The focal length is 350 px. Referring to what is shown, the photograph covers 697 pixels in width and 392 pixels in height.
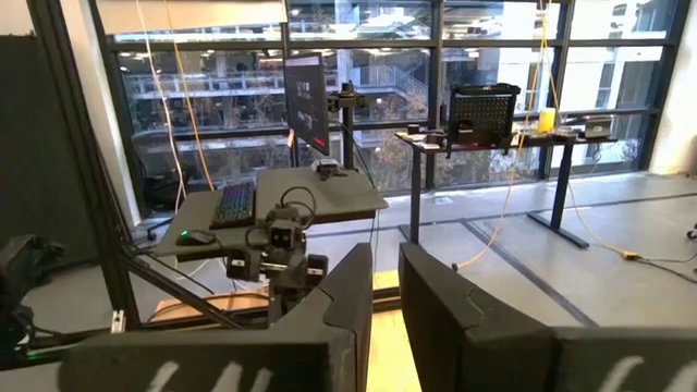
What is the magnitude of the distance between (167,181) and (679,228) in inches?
200.22

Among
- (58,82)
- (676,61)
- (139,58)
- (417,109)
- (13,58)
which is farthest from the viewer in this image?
(676,61)

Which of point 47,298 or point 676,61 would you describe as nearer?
point 47,298

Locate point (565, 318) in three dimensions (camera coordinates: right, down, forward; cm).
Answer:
(133.5, 76.7, 221.9)

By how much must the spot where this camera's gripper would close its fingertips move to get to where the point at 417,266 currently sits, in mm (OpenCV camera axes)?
(5, -2, -22)

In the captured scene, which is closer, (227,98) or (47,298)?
(47,298)

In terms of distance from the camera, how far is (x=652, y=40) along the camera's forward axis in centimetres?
461.2

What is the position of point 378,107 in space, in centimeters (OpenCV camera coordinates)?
(27.5, -105.0, 412.3)

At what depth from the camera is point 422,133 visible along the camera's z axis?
2.959 metres

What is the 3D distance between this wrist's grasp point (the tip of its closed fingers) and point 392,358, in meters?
0.740

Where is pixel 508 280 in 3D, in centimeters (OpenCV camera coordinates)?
(115.2, 62.5, 264.9)

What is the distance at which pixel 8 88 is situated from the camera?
2492mm

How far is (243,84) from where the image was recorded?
365.6 cm

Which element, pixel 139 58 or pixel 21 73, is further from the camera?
pixel 139 58

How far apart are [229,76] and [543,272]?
11.212 ft

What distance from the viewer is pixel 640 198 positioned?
4.215 metres

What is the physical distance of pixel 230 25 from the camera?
342.4cm

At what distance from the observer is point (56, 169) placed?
267.6 cm

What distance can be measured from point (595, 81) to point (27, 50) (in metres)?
6.002

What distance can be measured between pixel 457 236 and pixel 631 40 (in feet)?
12.347

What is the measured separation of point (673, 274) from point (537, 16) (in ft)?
10.433

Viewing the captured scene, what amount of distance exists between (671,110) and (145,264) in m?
6.408

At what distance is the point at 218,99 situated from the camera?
3641 millimetres

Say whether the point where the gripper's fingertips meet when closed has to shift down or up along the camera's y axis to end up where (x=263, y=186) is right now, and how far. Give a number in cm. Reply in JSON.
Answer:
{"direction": "up", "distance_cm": 6.5}

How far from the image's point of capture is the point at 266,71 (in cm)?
367.3

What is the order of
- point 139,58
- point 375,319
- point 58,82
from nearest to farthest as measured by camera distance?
point 58,82, point 375,319, point 139,58

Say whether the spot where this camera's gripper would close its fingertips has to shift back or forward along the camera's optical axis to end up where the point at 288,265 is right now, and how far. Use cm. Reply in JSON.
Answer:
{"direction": "forward", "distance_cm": 56.8}
